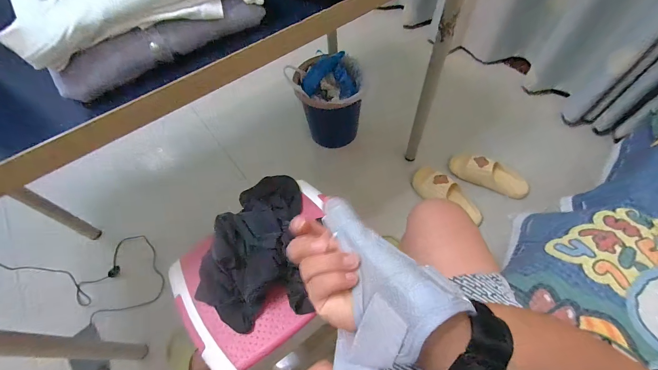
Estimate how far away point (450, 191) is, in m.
0.981
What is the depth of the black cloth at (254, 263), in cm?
48.3
